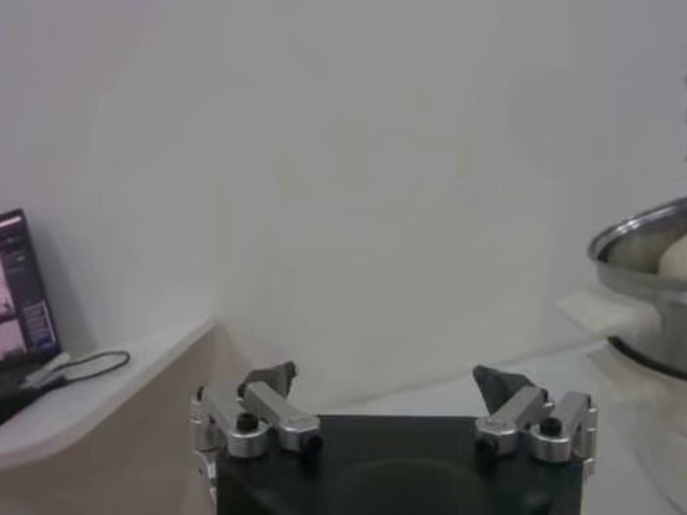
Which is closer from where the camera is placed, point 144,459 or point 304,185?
point 304,185

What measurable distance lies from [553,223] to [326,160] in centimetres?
34.5

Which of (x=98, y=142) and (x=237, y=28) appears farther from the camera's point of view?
(x=98, y=142)

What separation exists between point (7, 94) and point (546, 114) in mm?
822

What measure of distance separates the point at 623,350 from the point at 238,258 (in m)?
0.552

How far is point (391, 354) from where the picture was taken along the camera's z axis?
2.391ft

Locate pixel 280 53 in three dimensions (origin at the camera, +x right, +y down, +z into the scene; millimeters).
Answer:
(-90, -294, 670)

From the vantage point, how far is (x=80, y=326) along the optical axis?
0.805m

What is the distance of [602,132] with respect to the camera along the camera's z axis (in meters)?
0.619

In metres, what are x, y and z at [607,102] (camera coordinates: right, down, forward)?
(0.364, -0.213, 0.611)

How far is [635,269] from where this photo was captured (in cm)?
43.7

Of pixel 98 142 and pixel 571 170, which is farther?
pixel 98 142

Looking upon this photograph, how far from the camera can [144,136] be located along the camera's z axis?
72.6 centimetres

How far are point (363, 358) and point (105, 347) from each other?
1.440ft

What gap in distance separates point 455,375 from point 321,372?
0.708 feet

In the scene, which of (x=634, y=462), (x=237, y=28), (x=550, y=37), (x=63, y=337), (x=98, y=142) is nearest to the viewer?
(x=634, y=462)

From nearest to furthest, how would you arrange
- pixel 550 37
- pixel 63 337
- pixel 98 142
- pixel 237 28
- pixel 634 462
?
pixel 634 462
pixel 550 37
pixel 237 28
pixel 98 142
pixel 63 337

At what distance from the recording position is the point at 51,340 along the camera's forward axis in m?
0.764

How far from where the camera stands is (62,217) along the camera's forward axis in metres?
0.773

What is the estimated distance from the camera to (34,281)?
2.491ft

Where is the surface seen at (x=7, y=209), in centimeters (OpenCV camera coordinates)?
(-55.4, -8.0, 78.5)

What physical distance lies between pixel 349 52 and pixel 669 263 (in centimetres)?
48.5

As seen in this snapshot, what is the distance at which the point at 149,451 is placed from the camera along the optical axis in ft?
2.730
